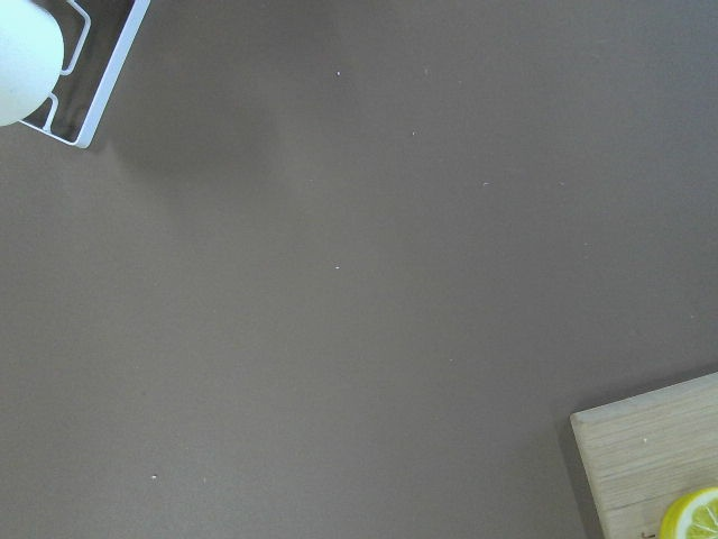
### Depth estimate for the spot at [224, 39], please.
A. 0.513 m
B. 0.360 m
B

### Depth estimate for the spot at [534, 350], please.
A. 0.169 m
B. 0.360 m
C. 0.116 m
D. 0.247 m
B

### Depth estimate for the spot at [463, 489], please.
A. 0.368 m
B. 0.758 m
A

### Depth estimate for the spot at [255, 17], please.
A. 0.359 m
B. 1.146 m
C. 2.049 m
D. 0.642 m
A

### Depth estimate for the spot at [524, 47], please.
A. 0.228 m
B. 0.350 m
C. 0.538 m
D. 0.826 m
B

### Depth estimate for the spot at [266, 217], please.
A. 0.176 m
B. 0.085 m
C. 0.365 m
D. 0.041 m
C

